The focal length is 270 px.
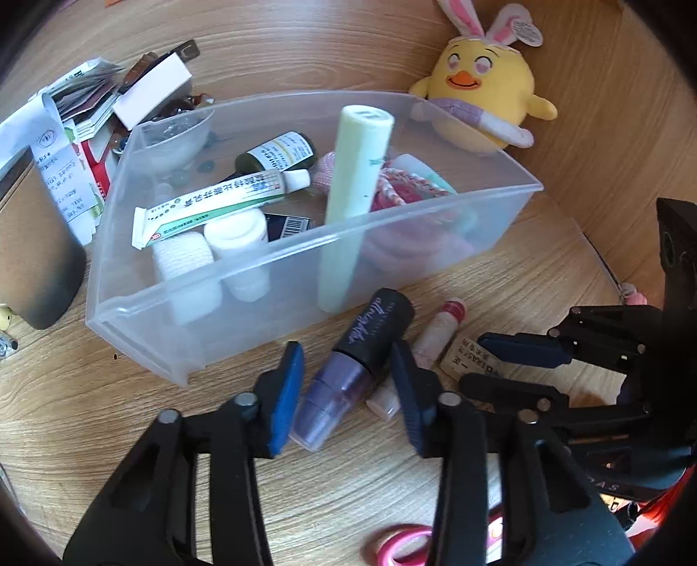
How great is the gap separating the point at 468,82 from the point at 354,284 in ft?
0.979

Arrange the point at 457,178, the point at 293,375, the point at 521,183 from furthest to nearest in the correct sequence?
the point at 457,178 > the point at 521,183 > the point at 293,375

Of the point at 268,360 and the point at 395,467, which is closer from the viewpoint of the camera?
the point at 395,467

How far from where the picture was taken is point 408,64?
28.6 cm

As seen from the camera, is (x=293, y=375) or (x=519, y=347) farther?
(x=519, y=347)

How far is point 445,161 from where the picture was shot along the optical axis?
221mm

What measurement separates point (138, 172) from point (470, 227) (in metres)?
0.215

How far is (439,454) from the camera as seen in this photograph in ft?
0.206

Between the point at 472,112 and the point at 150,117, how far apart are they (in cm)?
32.5

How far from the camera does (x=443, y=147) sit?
21.6 centimetres

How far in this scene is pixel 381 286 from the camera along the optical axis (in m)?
0.150

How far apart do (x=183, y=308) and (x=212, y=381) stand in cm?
6.6

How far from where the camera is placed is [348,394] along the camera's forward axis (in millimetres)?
107

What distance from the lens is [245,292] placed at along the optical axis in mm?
85

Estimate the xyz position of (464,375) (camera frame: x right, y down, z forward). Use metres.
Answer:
(0.061, 0.049, 0.125)

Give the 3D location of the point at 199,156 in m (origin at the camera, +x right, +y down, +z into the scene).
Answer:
(-0.119, -0.101, 0.172)

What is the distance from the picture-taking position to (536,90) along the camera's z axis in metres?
0.239
